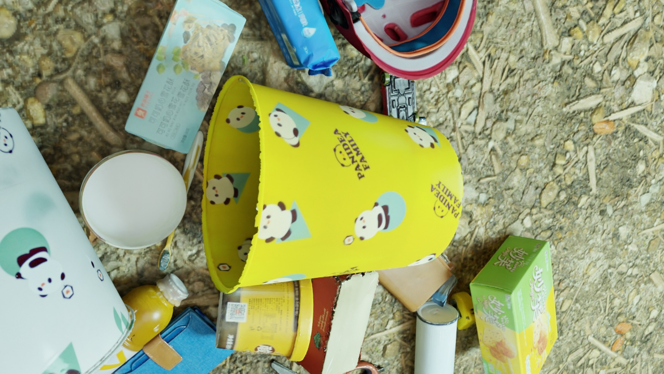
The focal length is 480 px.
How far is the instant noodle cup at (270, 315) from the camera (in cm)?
63.7
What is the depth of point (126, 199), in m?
0.525
